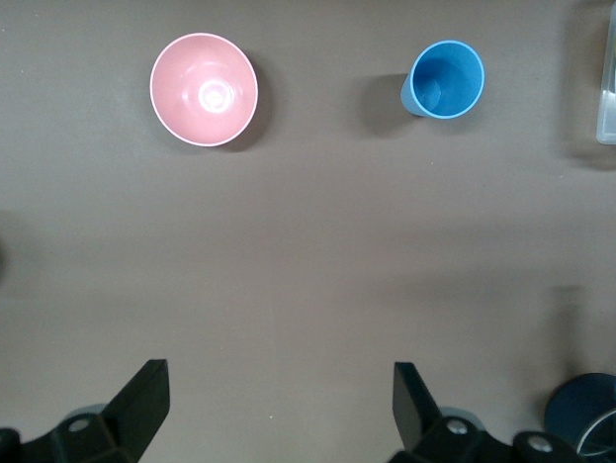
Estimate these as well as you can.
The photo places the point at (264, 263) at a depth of 57.4 cm.
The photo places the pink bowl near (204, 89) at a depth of 51.6 cm.
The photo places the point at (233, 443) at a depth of 63.6 cm.
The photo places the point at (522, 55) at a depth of 51.3 cm.
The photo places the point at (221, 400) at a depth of 61.9 cm.
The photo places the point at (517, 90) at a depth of 52.2 cm.
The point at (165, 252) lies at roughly 57.2 cm from the camera.
